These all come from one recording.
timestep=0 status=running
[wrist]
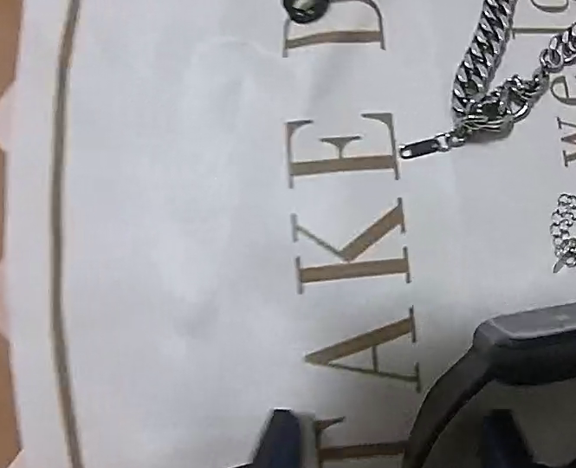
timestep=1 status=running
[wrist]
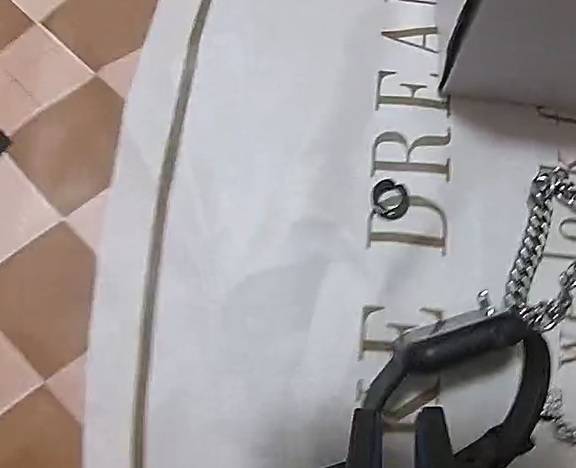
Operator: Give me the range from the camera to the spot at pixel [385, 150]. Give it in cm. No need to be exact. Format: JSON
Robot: {"value_cm": 19}
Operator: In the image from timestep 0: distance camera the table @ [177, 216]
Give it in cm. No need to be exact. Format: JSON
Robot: {"value_cm": 14}
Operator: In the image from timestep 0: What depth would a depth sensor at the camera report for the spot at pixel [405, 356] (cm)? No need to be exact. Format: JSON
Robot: {"value_cm": 13}
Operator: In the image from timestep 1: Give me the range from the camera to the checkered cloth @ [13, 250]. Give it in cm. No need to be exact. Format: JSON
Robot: {"value_cm": 19}
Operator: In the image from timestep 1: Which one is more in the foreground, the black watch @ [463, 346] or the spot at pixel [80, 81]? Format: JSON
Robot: {"value": "black watch @ [463, 346]"}
